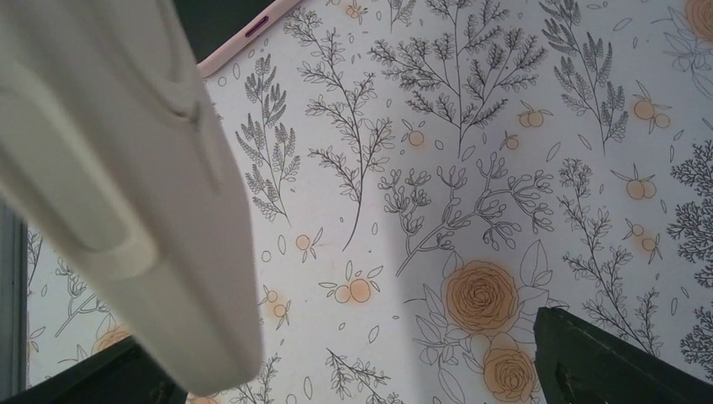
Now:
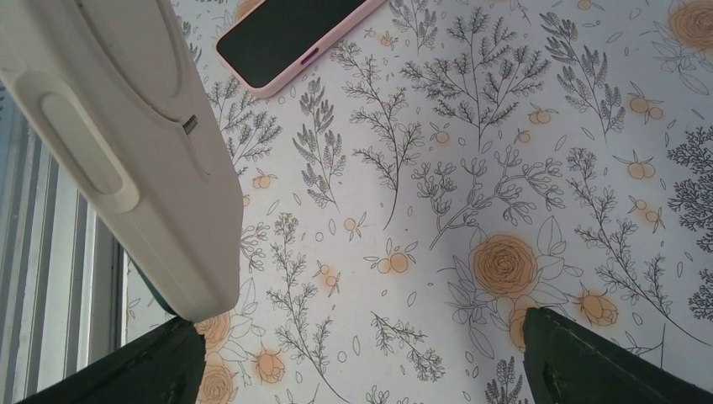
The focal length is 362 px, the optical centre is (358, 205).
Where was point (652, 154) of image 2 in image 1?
[654, 170]
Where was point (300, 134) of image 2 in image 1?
[245, 126]
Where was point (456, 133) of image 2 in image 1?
[432, 134]
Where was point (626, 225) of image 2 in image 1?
[620, 254]
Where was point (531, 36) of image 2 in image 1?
[527, 16]
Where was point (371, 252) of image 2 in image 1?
[327, 276]
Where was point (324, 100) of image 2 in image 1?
[275, 84]
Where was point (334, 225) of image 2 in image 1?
[284, 242]
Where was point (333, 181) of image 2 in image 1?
[284, 188]
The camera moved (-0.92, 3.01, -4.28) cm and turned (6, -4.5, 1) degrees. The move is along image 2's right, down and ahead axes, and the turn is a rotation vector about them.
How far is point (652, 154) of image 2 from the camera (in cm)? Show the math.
Match in image 1: (654, 170)
Lens distortion: small
Corrected for the turn = (654, 170) rotated by (-6, 4.5, -1) degrees = (703, 201)
Shift in x = 703 - 652 = 51 px
Pixels from centre = 703 - 358 = 345 px
Depth = (focal length * move right - pixels from centre * move ahead) / shift = (362 * (-0.92) - 345 * (-4.28)) / 51 = (-333.04 - (-1476.6)) / 51 = 1143.56 / 51 = 22.4 cm
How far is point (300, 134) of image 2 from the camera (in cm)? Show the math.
Match in image 1: (245, 126)
Lens distortion: small
Corrected for the turn = (245, 126) rotated by (-6, 4.5, -1) degrees = (276, 168)
Shift in y = 168 - 134 = 34 px
Pixels from centre = 168 - 205 = -37 px
Depth = (focal length * move down - pixels from centre * move ahead) / shift = (362 * 3.01 - (-37) * (-4.28)) / 34 = (1089.62 - 158.36) / 34 = 931.26 / 34 = 27.4 cm
